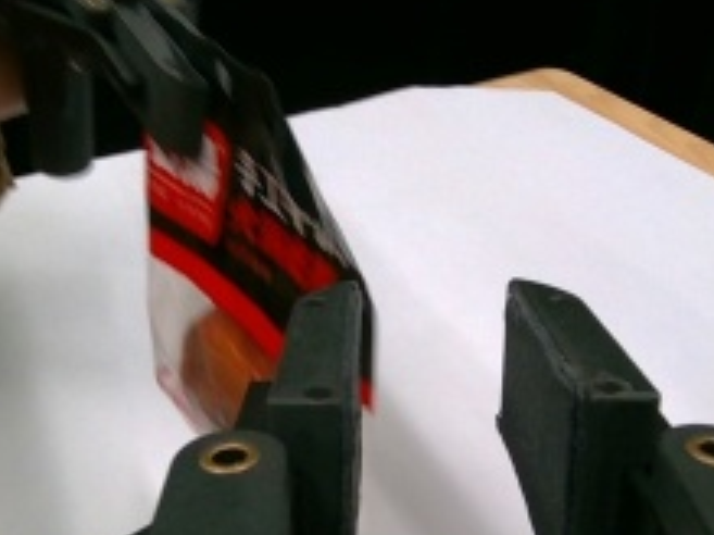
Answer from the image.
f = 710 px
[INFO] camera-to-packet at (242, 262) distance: 7.2 inches.
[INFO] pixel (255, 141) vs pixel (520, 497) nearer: Pixel (255, 141).
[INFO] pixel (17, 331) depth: 15.7 inches.
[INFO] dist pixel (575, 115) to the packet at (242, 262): 19.4 inches.
